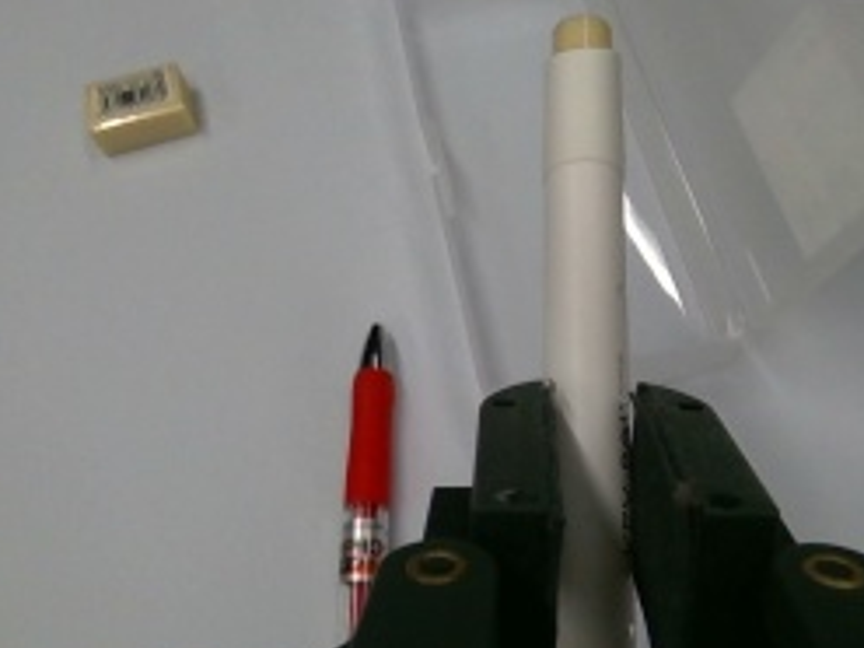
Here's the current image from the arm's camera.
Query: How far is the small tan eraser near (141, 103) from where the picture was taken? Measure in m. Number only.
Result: 0.25
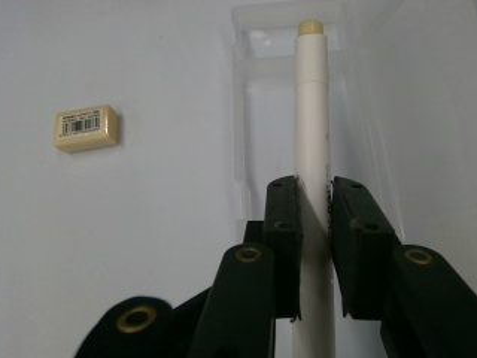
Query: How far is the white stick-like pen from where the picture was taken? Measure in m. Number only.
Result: 0.09
